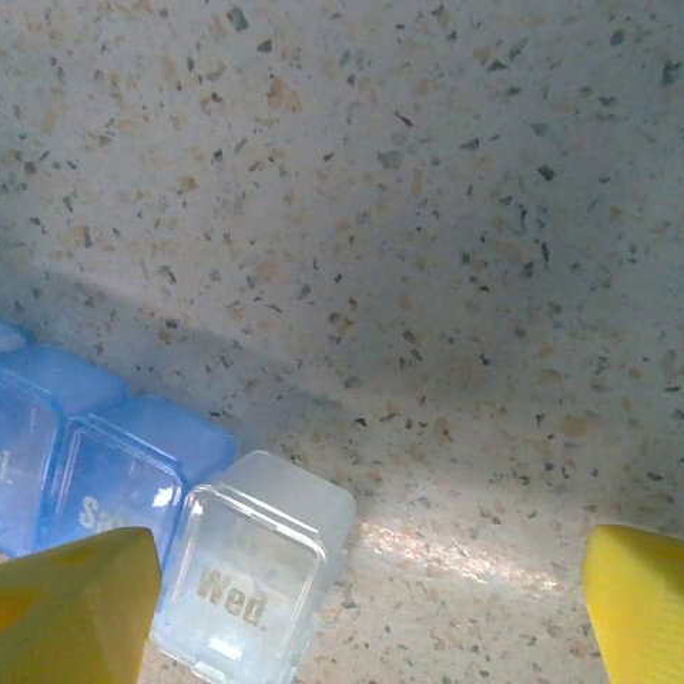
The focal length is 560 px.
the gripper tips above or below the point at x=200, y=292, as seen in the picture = below
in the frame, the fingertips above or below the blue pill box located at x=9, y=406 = below
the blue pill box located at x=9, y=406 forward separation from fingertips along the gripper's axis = 1.0 inches
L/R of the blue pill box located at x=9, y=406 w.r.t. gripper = left
